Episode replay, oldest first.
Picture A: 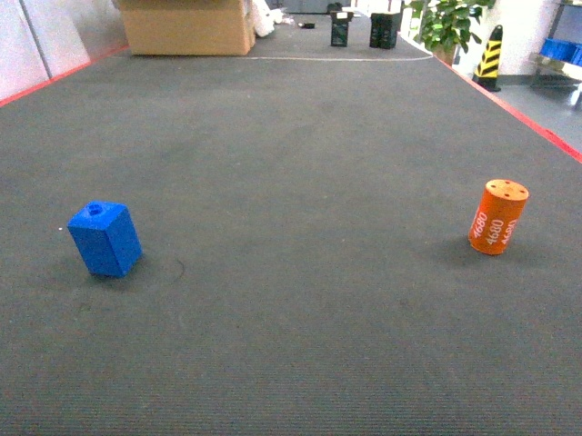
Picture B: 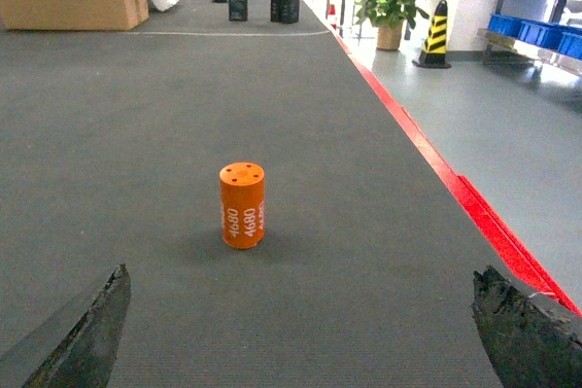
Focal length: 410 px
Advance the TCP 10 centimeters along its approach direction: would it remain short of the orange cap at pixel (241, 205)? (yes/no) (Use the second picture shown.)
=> Yes
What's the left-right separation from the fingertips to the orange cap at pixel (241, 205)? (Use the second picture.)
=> Left 3.1 centimeters
